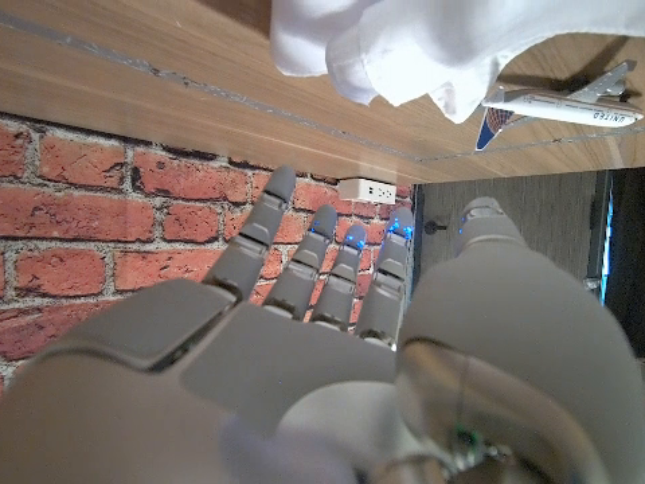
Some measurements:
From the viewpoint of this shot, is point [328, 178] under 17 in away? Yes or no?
no
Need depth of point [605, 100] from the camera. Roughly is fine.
Roughly 21 cm from the viewpoint.
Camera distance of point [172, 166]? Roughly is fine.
Its depth is about 51 cm.
